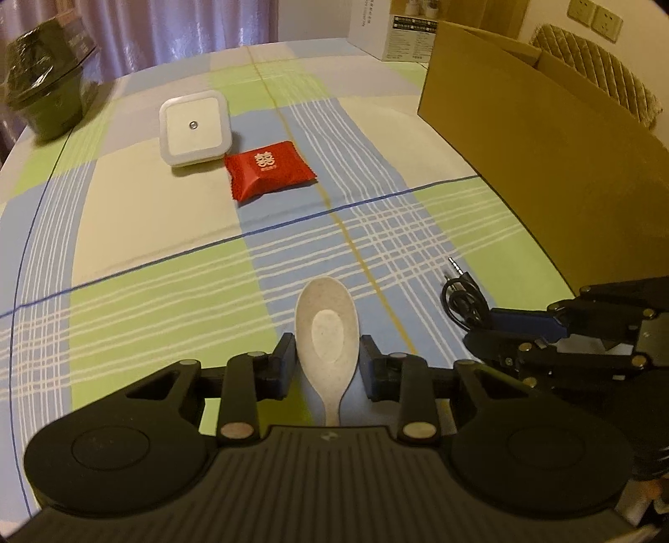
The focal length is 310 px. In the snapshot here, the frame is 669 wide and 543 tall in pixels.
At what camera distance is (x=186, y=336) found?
0.170 meters

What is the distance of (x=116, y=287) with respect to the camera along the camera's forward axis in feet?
0.598

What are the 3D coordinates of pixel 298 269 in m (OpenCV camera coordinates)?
(-0.020, 0.002, 0.204)

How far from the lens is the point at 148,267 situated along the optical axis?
19.4 cm

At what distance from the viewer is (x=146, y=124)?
11.70 inches

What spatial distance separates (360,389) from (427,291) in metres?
0.081

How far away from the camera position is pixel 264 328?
0.179 m

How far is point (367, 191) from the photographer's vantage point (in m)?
0.252

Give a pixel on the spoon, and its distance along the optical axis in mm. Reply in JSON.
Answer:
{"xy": [327, 330], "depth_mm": 156}

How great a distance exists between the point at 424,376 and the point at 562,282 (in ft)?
0.711

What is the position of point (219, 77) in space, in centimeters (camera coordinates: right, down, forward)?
(-15.8, -27.2, 37.1)

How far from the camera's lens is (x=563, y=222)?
0.665 feet

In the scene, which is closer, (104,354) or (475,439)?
(475,439)

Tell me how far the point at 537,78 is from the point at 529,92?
16mm

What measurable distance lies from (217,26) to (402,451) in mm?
1487

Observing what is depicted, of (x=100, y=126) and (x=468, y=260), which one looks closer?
(x=468, y=260)

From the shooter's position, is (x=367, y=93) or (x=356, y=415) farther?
(x=367, y=93)

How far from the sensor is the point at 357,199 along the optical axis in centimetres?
24.5
